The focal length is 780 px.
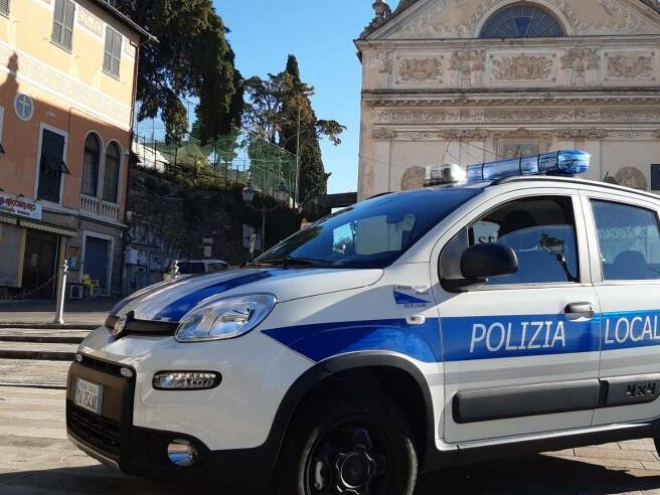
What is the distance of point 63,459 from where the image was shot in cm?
492

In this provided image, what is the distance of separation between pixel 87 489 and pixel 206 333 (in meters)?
1.62

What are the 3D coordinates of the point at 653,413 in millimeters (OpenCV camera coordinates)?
(1812, 928, 4264)

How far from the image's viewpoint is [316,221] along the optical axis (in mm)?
4797

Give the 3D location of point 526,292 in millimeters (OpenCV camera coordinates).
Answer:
(982, 223, 3822)

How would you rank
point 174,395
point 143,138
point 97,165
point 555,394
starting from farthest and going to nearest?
point 143,138
point 97,165
point 555,394
point 174,395

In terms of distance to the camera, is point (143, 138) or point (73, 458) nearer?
point (73, 458)

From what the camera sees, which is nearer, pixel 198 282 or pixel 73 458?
pixel 198 282

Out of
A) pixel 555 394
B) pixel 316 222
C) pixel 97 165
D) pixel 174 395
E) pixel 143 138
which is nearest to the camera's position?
pixel 174 395

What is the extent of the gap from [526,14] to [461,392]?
40.2 m

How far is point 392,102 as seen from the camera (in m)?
41.0

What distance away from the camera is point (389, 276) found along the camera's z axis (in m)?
3.47

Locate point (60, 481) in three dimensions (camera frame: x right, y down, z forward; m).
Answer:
(-1.47, 1.28, 4.40)

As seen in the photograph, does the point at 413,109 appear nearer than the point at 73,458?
No

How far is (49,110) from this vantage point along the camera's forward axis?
1061 inches

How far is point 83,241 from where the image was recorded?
28714 millimetres

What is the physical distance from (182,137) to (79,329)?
90.3 ft

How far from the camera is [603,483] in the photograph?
455cm

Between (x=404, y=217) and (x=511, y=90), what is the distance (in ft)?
123

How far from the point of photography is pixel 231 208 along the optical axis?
4007 centimetres

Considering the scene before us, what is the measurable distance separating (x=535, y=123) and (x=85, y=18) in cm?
2254

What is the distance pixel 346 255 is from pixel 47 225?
2490 cm

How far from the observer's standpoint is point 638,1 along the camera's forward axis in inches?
1519
